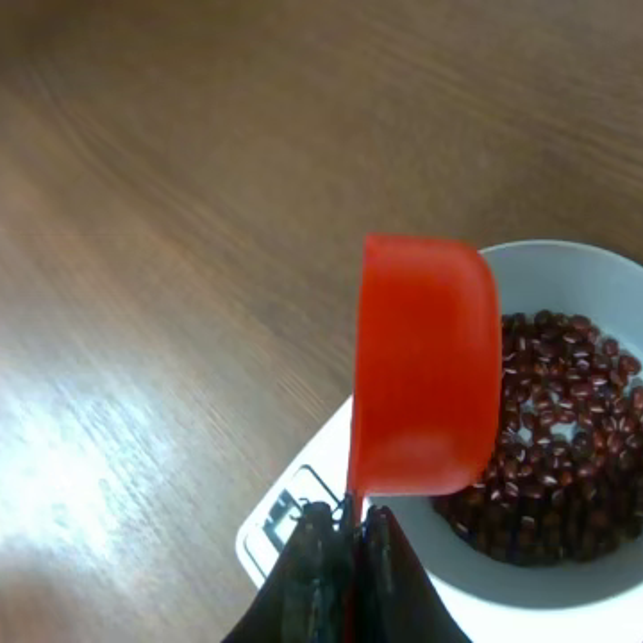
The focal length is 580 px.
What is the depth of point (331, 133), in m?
0.380
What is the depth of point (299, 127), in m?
0.394
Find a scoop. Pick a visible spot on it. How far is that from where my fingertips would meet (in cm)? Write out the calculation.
Where the fingertips would meet: pixel (356, 534), depth ≈ 9.5 cm
Scoop: pixel (427, 349), depth ≈ 10.6 cm
Forward = object depth - fingertip depth = 10.6 - 9.5 = 1.1 cm
Right of the fingertips ≈ 1.3 cm
Down from the fingertips ≈ -3.0 cm
Total distance = √(forward² + right² + down²) = √(1.1² + 1.3² + (-3.0)²) = 3.4 cm
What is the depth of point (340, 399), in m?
0.312
